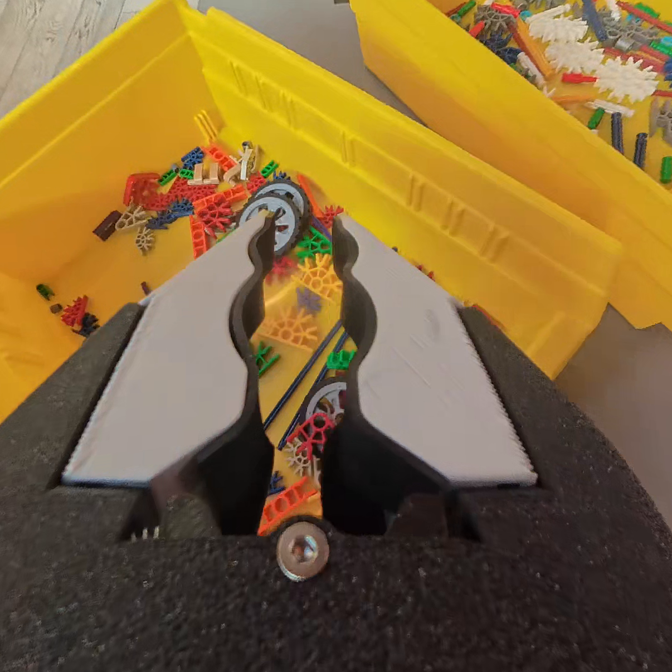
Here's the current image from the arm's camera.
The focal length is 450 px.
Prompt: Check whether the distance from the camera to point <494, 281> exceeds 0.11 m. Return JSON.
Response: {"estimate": true}

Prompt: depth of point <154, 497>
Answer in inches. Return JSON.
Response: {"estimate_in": 2.6}

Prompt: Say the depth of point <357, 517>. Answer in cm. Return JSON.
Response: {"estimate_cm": 23.6}

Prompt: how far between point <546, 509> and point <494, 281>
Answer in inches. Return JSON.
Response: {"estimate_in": 7.2}

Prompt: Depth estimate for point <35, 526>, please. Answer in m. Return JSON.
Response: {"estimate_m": 0.060}

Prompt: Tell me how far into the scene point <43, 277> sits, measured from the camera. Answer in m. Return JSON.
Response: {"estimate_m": 0.300}

